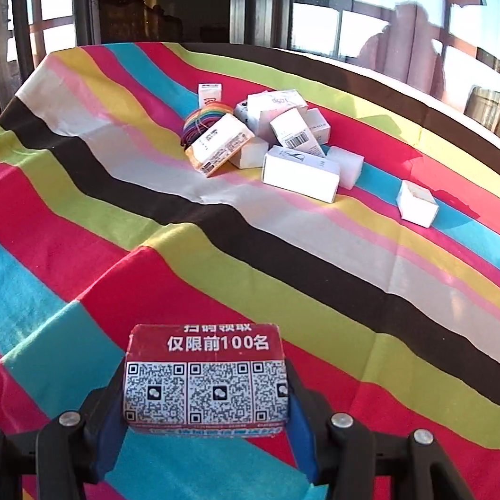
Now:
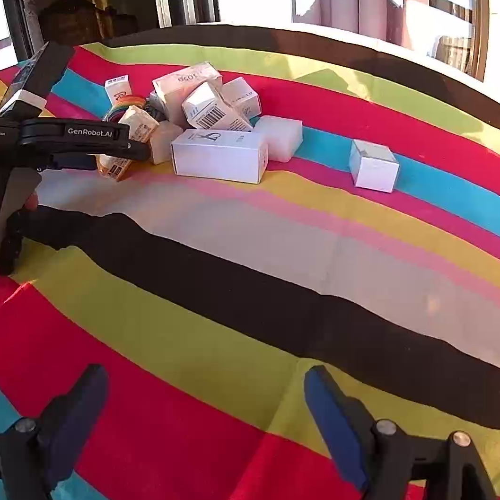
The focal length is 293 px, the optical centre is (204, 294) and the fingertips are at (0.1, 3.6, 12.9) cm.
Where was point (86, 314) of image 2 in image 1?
[203, 280]
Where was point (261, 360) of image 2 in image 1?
[351, 330]
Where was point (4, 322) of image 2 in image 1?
[121, 277]
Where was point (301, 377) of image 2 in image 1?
[380, 345]
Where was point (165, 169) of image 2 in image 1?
[251, 174]
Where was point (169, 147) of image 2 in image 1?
[262, 158]
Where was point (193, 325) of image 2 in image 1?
[298, 299]
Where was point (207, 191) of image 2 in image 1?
[291, 201]
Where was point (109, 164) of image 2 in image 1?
[206, 160]
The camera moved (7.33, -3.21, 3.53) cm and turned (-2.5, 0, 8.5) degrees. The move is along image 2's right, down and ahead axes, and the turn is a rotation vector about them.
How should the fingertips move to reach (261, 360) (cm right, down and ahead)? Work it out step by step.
Same point in image 1: (351, 330)
Lens distortion: too large to triangulate
Estimated depth ~ 14.8 cm
Right of the camera ~ 3.0 cm
Down from the camera ~ 3.5 cm
Offset = (right, down, depth) - fingertips = (3.0, 3.5, 14.8) - (0.1, 3.6, 12.9) = (2.9, -0.1, 1.9) cm
Between the fingers? no
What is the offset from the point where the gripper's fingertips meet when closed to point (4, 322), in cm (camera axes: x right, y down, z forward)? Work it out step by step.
Same point in image 1: (121, 277)
Lens distortion: too large to triangulate
Estimated depth ~ 17.2 cm
Right of the camera ~ -14.1 cm
Down from the camera ~ 2.0 cm
Offset = (right, down, depth) - fingertips = (-14.1, 2.0, 17.2) - (0.1, 3.6, 12.9) = (-14.2, -1.6, 4.3) cm
Between the fingers? no
